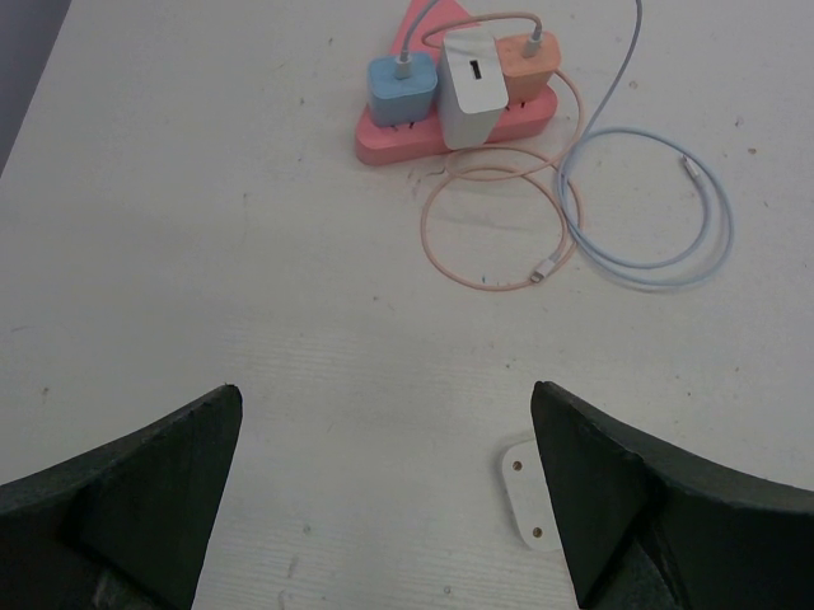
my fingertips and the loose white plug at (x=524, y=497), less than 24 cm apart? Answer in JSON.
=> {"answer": true}
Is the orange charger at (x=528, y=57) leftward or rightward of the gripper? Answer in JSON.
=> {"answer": "right"}
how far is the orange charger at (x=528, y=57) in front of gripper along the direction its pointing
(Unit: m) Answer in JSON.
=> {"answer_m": 0.250}
